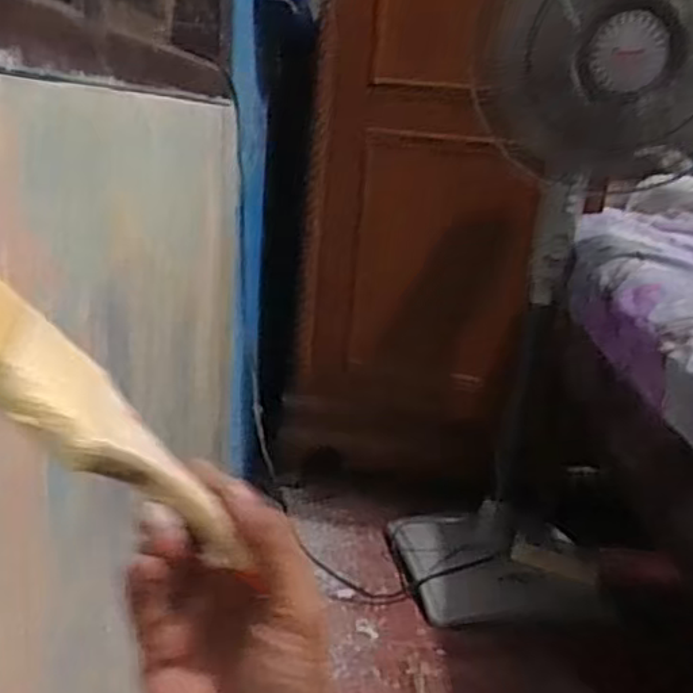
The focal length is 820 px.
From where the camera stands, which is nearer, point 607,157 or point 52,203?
point 52,203

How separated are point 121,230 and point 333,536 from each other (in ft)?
3.297

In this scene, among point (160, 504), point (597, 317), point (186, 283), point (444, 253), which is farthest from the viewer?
point (444, 253)

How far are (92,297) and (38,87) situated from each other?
19.4 cm

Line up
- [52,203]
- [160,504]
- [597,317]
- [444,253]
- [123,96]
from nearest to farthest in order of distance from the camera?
[160,504]
[52,203]
[123,96]
[597,317]
[444,253]

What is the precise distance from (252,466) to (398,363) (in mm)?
392

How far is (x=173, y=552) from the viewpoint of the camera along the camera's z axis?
0.286 meters

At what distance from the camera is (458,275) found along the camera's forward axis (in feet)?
5.224

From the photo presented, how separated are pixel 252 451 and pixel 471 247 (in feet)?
1.866

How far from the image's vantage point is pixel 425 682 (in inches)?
46.56

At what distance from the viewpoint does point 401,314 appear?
68.76 inches

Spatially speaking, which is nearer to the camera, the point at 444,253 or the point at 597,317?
the point at 597,317

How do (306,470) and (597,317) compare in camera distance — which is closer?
(597,317)

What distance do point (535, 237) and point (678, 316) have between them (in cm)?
44.5

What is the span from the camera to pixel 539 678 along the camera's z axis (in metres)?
1.195

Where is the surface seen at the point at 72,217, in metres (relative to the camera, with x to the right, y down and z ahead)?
(-0.208, -0.098, 0.617)

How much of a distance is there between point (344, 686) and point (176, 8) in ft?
3.315

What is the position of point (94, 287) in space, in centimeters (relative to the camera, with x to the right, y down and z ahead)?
(-21.2, -4.9, 68.1)

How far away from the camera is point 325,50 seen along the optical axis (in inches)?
60.91

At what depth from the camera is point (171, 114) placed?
0.875 m

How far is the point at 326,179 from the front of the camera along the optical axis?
5.458ft

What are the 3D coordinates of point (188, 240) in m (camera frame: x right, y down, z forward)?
(-0.205, -0.137, 1.063)

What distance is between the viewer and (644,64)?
1.124 m
